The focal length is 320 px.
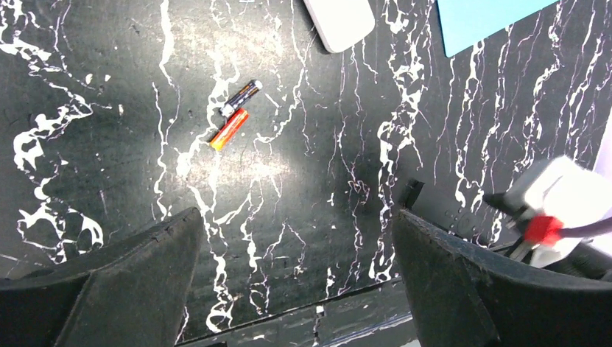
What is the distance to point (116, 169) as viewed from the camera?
0.818 ft

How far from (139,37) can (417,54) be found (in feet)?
0.91

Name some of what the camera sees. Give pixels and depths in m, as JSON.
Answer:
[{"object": "table", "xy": [105, 108], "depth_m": 0.235}, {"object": "batteries", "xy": [229, 130], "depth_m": 0.274}]

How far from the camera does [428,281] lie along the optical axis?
0.11 meters

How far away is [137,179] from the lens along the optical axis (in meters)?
0.26

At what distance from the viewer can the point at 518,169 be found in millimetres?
507

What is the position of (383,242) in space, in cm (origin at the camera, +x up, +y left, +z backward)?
(-8.9, -9.9, -40.9)

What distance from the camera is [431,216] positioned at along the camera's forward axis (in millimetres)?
419

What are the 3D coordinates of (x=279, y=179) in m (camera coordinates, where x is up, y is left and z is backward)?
(-0.006, 0.027, -0.317)

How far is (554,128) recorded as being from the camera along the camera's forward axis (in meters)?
0.52

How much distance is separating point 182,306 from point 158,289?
2.8cm

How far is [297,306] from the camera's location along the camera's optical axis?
37.2 cm

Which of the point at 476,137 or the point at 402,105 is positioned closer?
the point at 402,105

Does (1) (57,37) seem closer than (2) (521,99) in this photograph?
Yes

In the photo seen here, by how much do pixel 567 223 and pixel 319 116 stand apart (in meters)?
0.21

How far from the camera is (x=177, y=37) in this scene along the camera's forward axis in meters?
0.24

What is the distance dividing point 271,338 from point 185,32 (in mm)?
330

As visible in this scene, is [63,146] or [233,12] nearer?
[63,146]
